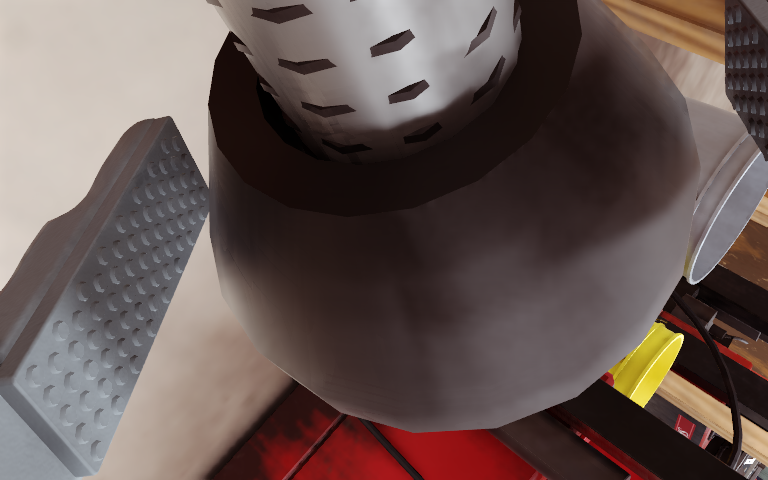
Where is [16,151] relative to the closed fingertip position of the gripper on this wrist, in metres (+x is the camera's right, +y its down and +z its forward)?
(-0.416, -0.072, 0.671)

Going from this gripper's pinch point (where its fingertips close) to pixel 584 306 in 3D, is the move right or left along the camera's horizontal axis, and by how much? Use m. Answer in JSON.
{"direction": "right", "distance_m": 0.019}

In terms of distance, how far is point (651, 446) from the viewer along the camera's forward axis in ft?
3.85

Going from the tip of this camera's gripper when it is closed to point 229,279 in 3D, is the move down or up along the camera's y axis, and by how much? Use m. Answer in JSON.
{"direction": "down", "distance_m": 0.033}

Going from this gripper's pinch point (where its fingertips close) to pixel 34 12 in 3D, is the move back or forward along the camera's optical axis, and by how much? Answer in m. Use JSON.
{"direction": "forward", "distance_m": 0.609}

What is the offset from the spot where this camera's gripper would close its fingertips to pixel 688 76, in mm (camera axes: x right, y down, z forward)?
(963, -496, 2212)

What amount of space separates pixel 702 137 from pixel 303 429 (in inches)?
44.19

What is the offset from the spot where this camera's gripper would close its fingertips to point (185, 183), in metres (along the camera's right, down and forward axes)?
(-0.050, 0.015, 0.005)

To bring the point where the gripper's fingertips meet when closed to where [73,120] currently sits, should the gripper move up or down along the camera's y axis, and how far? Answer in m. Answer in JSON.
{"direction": "up", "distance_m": 0.111}

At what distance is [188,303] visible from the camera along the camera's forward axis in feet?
3.77

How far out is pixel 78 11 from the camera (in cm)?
78.5

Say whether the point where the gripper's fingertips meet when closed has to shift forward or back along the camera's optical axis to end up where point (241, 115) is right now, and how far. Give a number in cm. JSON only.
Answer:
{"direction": "back", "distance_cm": 3.5}

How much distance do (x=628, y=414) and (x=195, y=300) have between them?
72.4cm

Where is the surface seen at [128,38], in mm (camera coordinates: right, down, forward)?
(-293, -231, 844)

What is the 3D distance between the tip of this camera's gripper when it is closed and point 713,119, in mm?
1803

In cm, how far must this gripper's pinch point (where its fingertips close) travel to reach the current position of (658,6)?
135.3

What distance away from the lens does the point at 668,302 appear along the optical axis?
3304 millimetres

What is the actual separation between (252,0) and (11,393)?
0.06 meters

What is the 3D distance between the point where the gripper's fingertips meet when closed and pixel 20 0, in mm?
732

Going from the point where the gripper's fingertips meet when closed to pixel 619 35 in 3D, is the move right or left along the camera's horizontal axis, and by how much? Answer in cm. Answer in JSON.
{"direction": "right", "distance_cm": 2.5}
